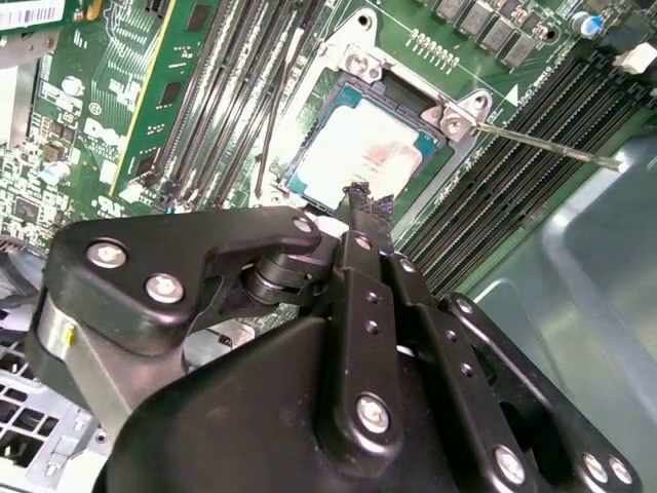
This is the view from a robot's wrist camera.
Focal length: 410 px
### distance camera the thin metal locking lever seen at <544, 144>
5.1 inches

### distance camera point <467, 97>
6.4 inches

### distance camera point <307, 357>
3.0 inches

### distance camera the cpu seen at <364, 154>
6.7 inches

